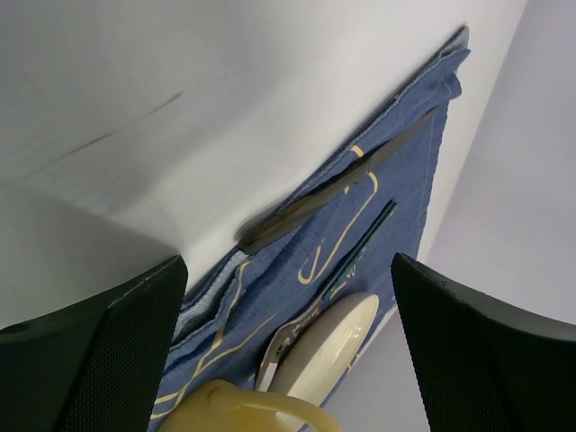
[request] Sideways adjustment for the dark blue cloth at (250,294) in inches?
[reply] Left: 0.8 in
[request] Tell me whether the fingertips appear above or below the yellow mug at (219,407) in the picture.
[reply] Above
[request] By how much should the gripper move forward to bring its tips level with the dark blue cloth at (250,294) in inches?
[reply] About 0.5 in
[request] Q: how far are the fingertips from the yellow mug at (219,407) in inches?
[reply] About 4.7 in
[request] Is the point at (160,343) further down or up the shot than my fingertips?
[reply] Down
